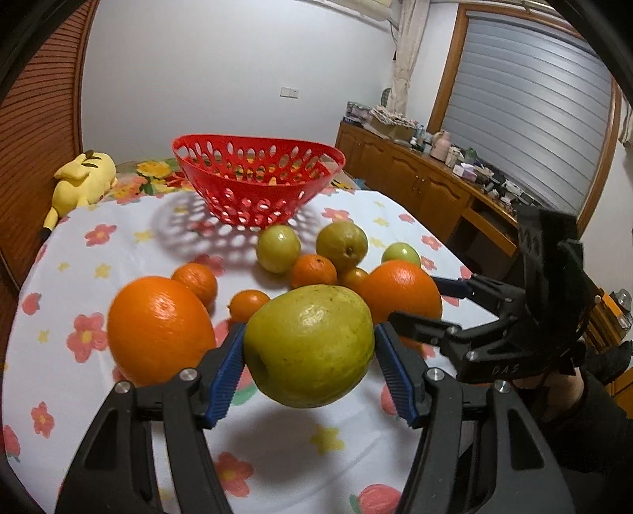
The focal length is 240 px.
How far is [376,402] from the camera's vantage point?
17.4 cm

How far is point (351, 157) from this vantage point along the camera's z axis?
2.107 meters

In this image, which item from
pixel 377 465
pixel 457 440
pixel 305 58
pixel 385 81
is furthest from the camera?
pixel 385 81

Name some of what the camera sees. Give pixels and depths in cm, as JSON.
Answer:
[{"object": "bench", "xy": [277, 455], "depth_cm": 12.7}, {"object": "green apple", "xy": [309, 346], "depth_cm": 8.4}]

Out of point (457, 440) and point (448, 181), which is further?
point (448, 181)

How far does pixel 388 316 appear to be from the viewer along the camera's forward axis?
0.547 feet

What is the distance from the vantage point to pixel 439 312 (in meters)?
0.189

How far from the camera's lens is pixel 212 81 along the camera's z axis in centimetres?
140.6

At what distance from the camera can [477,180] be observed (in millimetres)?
1321

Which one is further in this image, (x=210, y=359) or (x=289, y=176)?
(x=289, y=176)

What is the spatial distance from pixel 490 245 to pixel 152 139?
2748 millimetres

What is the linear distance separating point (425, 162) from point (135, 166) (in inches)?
68.94

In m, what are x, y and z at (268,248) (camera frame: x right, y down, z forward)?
(-0.045, -0.014, 0.239)

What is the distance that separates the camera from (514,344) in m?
0.105

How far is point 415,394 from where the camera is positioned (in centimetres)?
6.6

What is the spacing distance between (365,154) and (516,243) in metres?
1.413

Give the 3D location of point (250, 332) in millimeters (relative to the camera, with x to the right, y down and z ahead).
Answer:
(-27, 29, 97)

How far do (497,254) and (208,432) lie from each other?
6.021 feet
